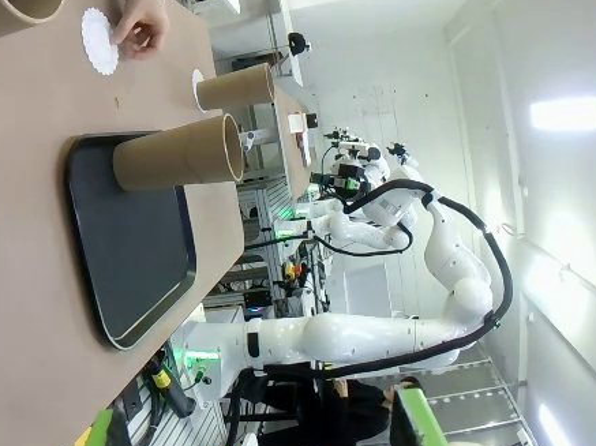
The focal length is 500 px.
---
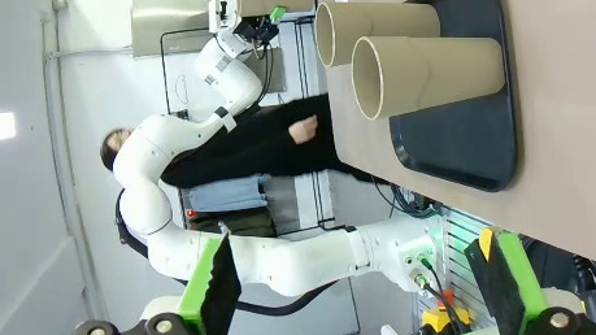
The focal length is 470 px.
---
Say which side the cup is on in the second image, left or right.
right

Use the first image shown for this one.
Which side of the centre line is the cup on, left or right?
left

